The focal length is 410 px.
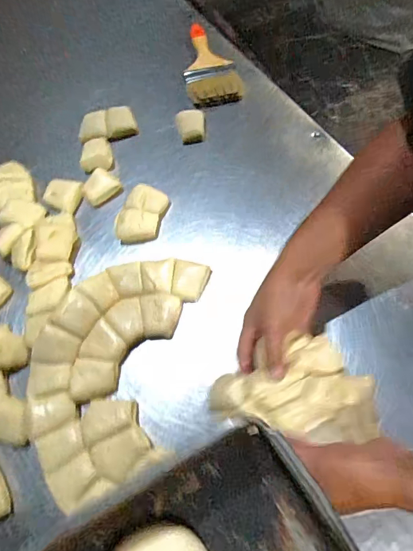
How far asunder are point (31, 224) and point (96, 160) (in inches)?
5.55

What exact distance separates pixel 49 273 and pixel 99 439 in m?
0.233

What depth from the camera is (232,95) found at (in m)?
0.688

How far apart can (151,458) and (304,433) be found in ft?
0.612

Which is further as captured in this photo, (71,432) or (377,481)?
(71,432)

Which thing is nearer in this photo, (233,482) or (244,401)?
(233,482)

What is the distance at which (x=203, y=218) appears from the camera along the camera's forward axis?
624 millimetres

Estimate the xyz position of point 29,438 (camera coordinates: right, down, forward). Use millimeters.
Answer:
(-201, 185, 517)

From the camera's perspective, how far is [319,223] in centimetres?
44.8

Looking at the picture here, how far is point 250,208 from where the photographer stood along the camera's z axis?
0.621 metres

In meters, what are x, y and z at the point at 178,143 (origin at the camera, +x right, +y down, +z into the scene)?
(-0.046, -0.221, 0.670)

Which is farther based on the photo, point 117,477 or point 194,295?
point 194,295

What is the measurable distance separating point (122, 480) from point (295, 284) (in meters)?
0.288

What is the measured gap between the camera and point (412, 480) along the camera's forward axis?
0.338 m

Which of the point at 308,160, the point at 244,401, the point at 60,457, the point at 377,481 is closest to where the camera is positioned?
the point at 377,481

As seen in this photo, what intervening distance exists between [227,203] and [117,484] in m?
0.391

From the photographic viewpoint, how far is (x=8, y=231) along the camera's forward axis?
62.8 centimetres

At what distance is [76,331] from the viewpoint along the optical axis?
1.809ft

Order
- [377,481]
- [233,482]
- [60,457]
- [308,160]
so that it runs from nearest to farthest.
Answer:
[233,482] → [377,481] → [60,457] → [308,160]

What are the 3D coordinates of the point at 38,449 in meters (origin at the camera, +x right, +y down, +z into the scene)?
(-0.188, 0.195, 0.510)

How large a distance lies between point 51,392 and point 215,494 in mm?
318

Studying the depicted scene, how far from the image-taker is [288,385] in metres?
0.444

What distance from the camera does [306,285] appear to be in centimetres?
45.0
